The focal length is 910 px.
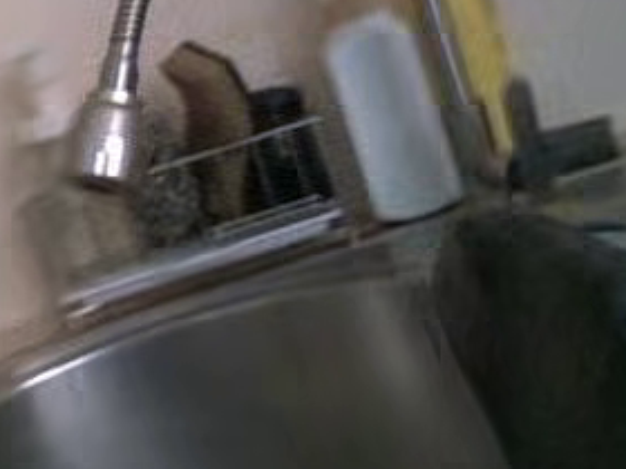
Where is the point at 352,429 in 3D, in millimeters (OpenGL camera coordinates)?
(20, -111, -545)

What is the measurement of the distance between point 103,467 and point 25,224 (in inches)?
7.56

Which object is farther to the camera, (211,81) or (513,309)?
(211,81)

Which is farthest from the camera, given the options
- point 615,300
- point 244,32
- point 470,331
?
point 244,32

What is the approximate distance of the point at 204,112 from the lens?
1.846ft

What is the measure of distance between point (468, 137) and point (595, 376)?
1.524 ft

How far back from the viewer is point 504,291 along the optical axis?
9.5cm

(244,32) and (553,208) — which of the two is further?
(244,32)

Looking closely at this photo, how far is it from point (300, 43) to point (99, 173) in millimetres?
289

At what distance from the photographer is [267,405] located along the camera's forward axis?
55.2 cm

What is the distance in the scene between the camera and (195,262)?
1.891ft

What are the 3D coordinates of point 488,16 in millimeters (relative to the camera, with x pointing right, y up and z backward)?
(111, 141, -600)

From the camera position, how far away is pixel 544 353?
88mm

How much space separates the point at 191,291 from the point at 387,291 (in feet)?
0.427

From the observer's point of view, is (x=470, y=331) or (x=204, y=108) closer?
(x=470, y=331)

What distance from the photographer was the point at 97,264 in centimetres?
58.7

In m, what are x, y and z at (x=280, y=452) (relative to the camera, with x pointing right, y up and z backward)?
(-0.021, -0.127, -0.552)

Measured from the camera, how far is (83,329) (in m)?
0.573

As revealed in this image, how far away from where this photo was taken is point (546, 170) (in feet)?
1.693

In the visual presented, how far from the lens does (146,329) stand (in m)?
0.558

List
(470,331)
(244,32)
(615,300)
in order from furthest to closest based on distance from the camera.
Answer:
(244,32) → (470,331) → (615,300)

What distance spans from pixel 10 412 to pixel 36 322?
11.6 cm

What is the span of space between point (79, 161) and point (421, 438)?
0.850ft
